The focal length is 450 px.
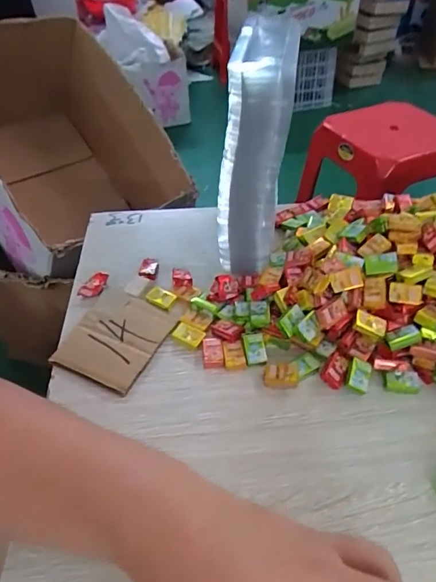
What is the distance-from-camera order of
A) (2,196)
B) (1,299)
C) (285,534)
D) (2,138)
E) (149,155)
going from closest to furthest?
(285,534), (2,196), (1,299), (2,138), (149,155)

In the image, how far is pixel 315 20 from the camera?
5.294ft

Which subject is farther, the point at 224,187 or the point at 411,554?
the point at 224,187

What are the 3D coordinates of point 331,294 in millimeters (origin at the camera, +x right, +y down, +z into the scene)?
(96, 3, 378)

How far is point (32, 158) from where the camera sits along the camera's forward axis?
1.192 m

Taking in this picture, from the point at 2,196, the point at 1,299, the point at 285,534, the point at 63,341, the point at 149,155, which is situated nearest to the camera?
the point at 285,534

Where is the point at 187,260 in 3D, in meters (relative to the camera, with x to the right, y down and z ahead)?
(-0.032, -0.033, 0.478)

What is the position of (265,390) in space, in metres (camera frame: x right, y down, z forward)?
(0.038, 0.079, 0.360)

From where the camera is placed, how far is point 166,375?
37.3 cm

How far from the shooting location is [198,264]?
474 millimetres

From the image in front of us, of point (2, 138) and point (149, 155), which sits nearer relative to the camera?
point (2, 138)

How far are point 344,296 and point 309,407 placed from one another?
98 mm

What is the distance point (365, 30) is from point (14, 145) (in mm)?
1458

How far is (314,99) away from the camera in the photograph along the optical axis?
198.1 cm

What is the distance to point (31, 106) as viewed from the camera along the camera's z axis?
1.140m

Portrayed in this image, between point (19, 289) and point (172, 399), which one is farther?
point (19, 289)

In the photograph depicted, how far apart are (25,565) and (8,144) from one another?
3.749 feet

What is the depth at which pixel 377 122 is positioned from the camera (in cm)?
101.6

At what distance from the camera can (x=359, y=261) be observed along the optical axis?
15.25 inches

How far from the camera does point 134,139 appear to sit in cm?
135.3

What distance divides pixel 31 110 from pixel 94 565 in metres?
1.149

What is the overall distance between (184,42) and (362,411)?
6.821 feet

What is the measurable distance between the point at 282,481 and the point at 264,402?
62 mm
